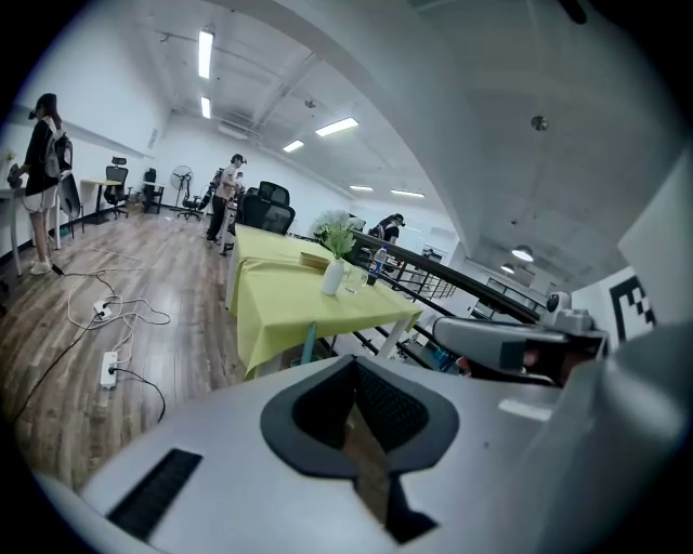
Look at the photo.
Of the broom seen at (310, 344) and the spot at pixel (458, 143), the one sitting further away is the spot at pixel (458, 143).
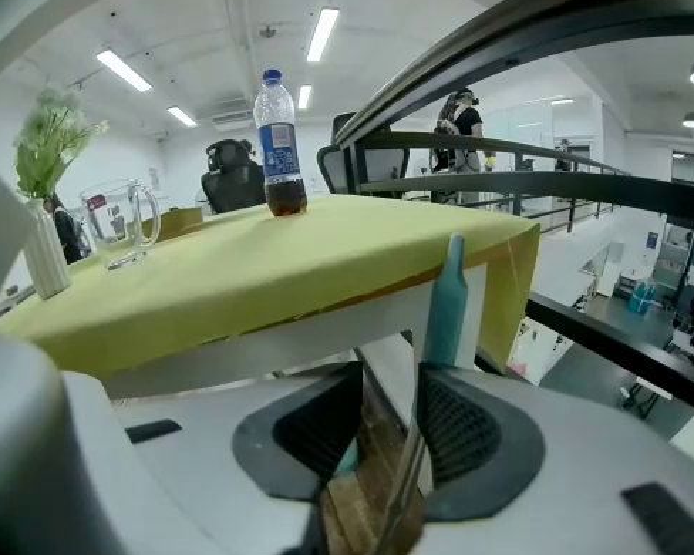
Of the spot at pixel (501, 127) and the spot at pixel (431, 367), the one sitting further away is the spot at pixel (501, 127).
